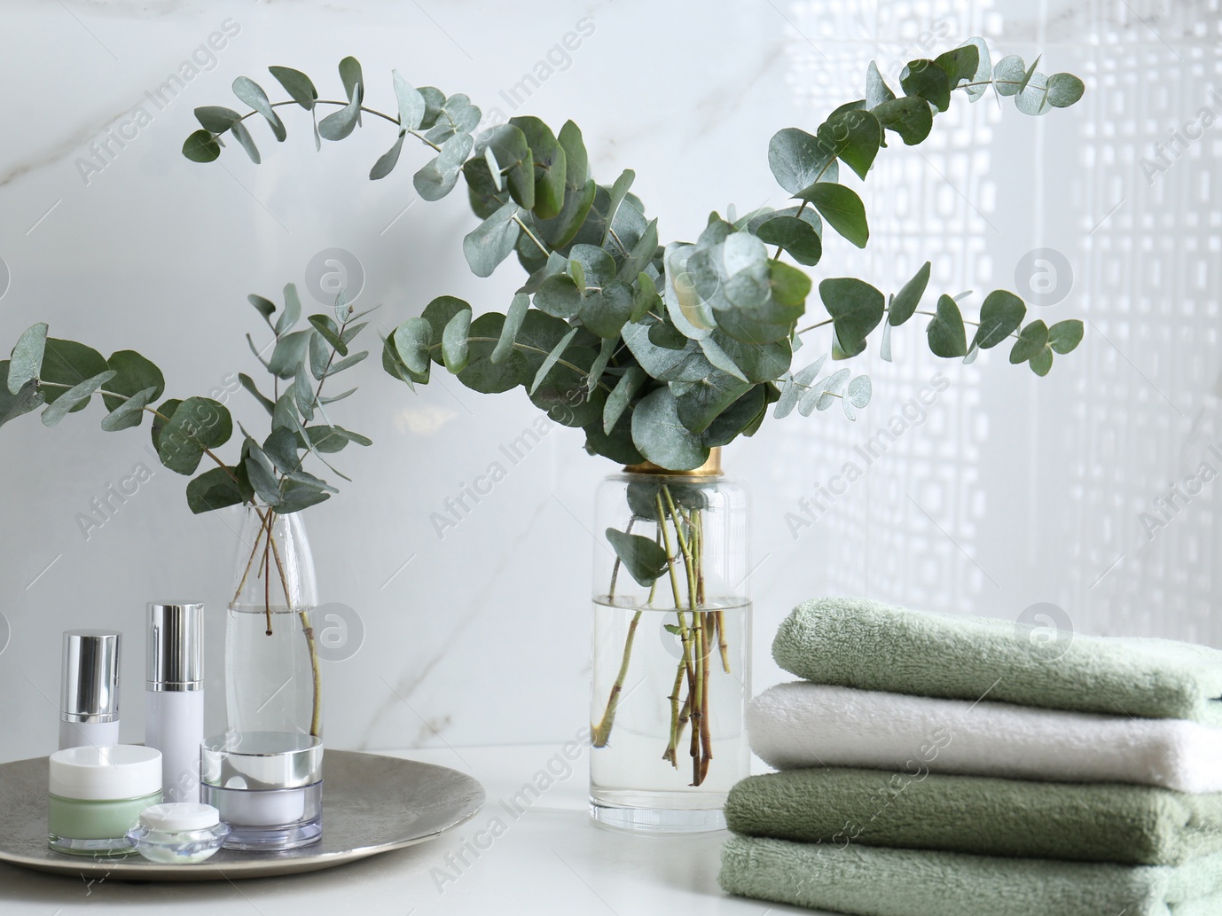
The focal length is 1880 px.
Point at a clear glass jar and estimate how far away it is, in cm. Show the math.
Position in the image: (670, 649)
Edges: (661, 831), (676, 473)
Span in the image = √((676 − 661)² + (831 − 473)²) = 358 px
Physical span ≈ 20.3 cm
Distance = focal length × physical span ÷ span in the image = 1880 × 20.3 ÷ 358 = 106.6 cm
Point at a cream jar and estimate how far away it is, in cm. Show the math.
Position in the image: (264, 786)
Edges: (211, 737), (317, 840)
Span in the image = √((317 − 211)² + (840 − 737)²) = 148 px
Physical span ≈ 7.8 cm
Distance = focal length × physical span ÷ span in the image = 1880 × 7.8 ÷ 148 = 99.1 cm
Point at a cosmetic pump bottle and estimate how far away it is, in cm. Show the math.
Position in the image: (176, 696)
Edges: (174, 602), (179, 802)
Span in the image = √((179 − 174)² + (802 − 602)²) = 200 px
Physical span ≈ 11.1 cm
Distance = focal length × physical span ÷ span in the image = 1880 × 11.1 ÷ 200 = 104.3 cm
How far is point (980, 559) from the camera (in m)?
1.27
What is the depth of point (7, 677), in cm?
115.6
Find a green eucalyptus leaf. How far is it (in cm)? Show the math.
Position in the image: (544, 167)
Edges: (534, 117), (555, 215)
Span in the image = √((555 − 534)² + (215 − 117)²) = 100 px
Physical span ≈ 5.0 cm
Distance = focal length × physical span ÷ span in the image = 1880 × 5.0 ÷ 100 = 94.0 cm
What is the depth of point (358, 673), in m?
1.20
